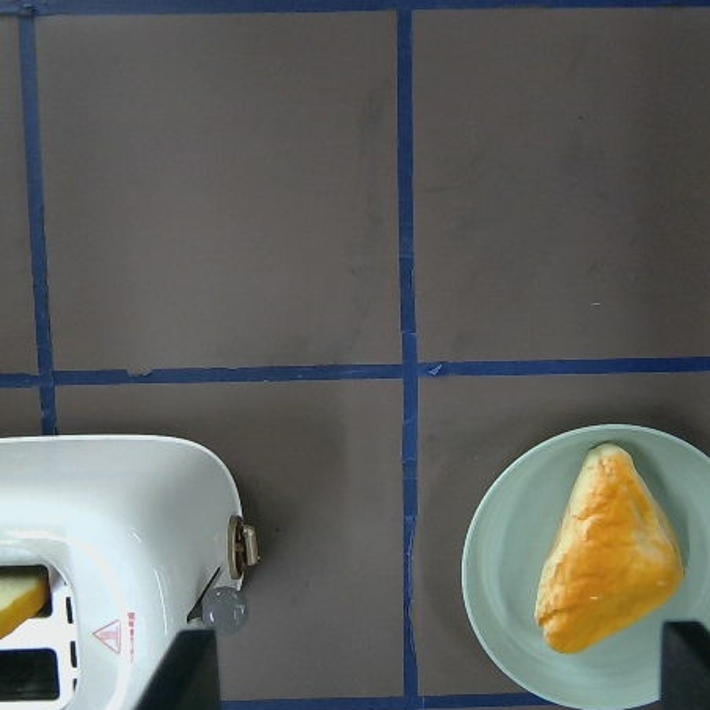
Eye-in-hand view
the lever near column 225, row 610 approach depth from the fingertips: 20 centimetres
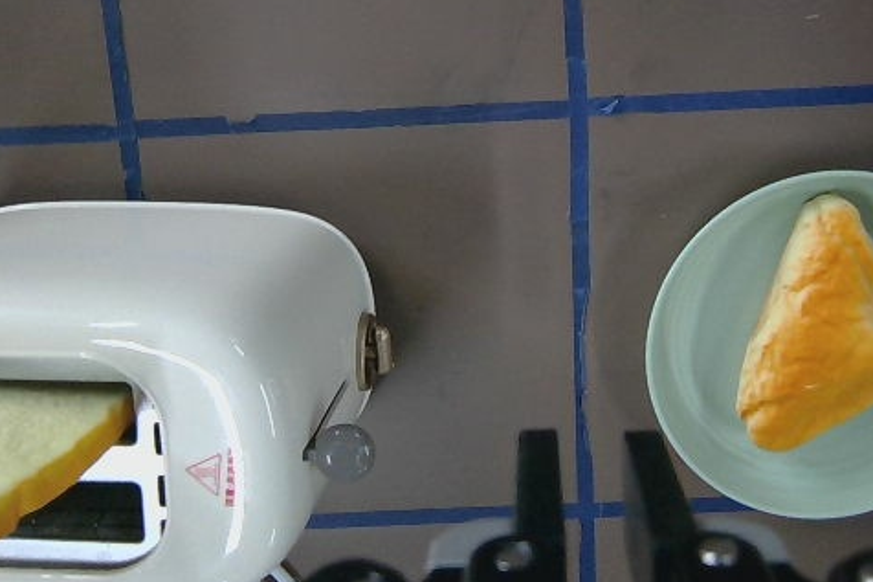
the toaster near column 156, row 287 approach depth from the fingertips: 17 centimetres
